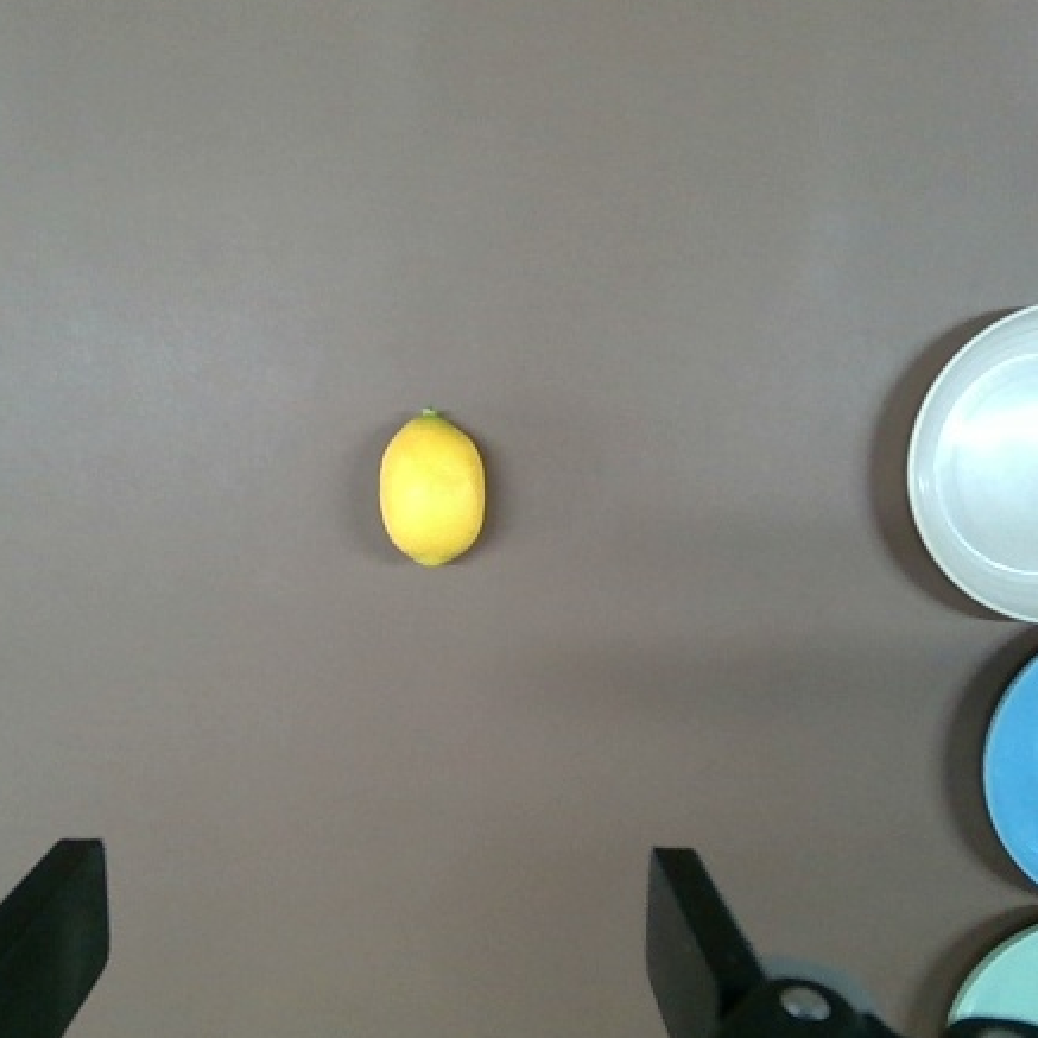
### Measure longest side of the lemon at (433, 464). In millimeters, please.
Around 94 mm

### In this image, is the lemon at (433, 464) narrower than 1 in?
No

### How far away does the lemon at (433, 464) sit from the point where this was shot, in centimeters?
Around 52.7 cm

